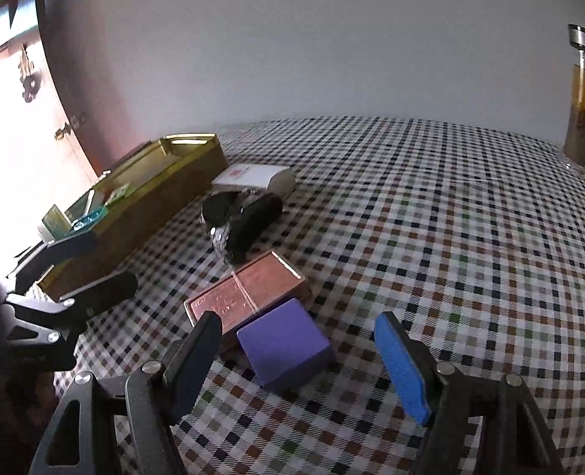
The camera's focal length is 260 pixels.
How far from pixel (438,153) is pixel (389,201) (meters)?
Roughly 0.121 m.

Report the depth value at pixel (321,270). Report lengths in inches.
I'd say 6.7 in.

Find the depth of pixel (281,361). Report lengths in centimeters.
I'd estimate 11.0 cm.

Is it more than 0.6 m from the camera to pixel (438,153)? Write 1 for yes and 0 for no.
0

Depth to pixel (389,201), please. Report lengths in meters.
The camera is 0.207 m from pixel (389,201).

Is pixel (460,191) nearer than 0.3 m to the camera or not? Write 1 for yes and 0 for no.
1

